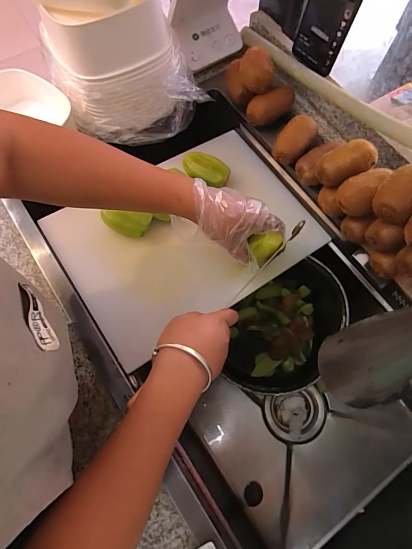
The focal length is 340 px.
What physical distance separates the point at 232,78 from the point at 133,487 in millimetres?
567

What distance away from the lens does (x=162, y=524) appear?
370 mm

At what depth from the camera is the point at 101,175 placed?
1.177 ft

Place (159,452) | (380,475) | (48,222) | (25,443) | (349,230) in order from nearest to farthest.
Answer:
(25,443) → (159,452) → (349,230) → (48,222) → (380,475)

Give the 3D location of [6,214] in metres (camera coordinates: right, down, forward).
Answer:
(-0.286, -0.088, 0.505)

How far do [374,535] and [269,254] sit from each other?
0.445 meters

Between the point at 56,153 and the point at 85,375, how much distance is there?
0.844 feet

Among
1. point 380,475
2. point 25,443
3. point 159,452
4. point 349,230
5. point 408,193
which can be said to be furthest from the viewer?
point 380,475

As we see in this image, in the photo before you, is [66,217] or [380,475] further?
[380,475]

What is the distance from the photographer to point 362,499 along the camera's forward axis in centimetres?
55.7

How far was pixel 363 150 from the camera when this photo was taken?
1.415ft

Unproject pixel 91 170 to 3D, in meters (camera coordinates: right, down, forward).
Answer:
(-0.116, -0.108, 0.354)

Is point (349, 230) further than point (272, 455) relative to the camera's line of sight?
No

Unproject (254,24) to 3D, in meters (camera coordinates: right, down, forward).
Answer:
(0.084, -0.427, 0.570)

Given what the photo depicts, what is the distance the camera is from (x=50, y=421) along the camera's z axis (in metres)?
0.265

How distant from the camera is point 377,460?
1.915 feet

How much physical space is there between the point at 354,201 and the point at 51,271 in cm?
40.9

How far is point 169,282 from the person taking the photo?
1.616 ft

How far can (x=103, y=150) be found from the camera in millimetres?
356

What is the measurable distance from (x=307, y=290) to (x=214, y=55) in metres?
0.441

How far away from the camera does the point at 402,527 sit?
18.49 inches

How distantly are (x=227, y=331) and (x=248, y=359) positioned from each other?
28.2 cm

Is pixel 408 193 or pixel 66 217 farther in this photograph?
pixel 66 217
